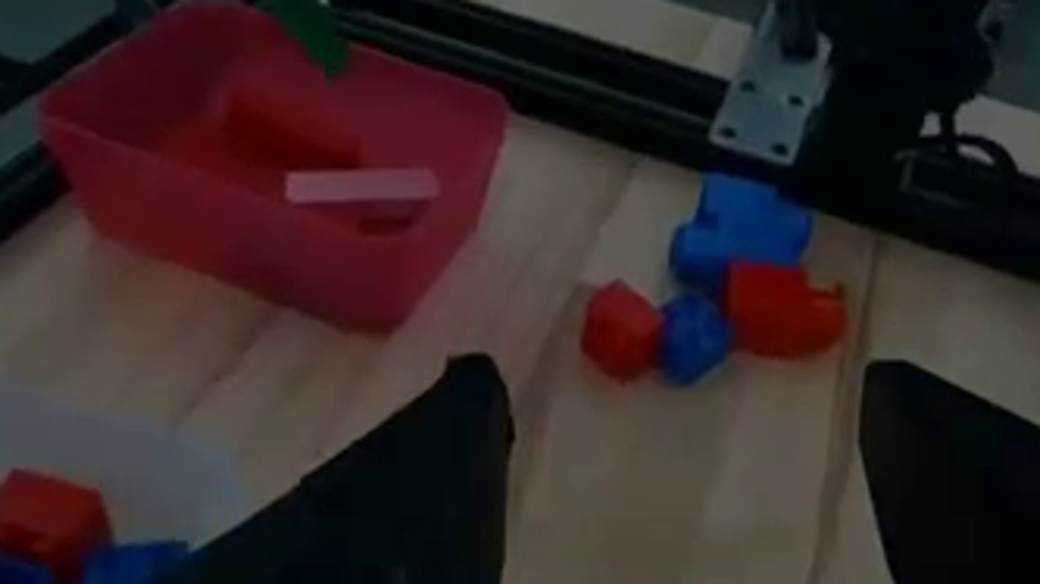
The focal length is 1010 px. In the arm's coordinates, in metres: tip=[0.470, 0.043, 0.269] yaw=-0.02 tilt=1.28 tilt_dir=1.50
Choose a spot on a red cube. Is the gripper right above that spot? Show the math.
Red cube: pixel (48, 526)
Going straight down, the gripper lands: below the image
Offset right in the image ≈ -0.158 m
Offset up in the image ≈ 0.130 m
Image right, in the arm's axes = (cos(yaw), sin(yaw)) = (cos(-0.02), sin(-0.02)) = (1.000, -0.020)
Image up, in the arm's axes = (-sin(yaw), cos(yaw)) = (0.020, 1.000)
Move = offset right · image right + offset up · image up = -0.158 · (1.000, -0.020) + 0.130 · (0.020, 1.000) = (-0.155, 0.133) m
Goal = tip + move = (0.470, 0.043) + (-0.155, 0.133) = (0.315, 0.176) m
Distance to move = √((-0.155)² + 0.133²) = 0.204 m
Lined up (within 0.02 m)? 0.204 ≥ 0.02, so no
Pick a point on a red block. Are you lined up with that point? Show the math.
Red block: pixel (623, 320)
Going straight down, the gripper lands: below the image
Offset right in the image ≈ 0.033 m
Offset up in the image ≈ 0.258 m
Image right, in the arm's axes = (cos(yaw), sin(yaw)) = (cos(-0.02), sin(-0.02)) = (1.000, -0.020)
Image up, in the arm's axes = (-sin(yaw), cos(yaw)) = (0.020, 1.000)
Move = offset right · image right + offset up · image up = 0.033 · (1.000, -0.020) + 0.258 · (0.020, 1.000) = (0.038, 0.257) m
Goal = tip + move = (0.470, 0.043) + (0.038, 0.257) = (0.508, 0.300) m
Distance to move = √(0.038² + 0.257²) = 0.260 m
Lined up (within 0.02 m)? 0.260 ≥ 0.02, so no
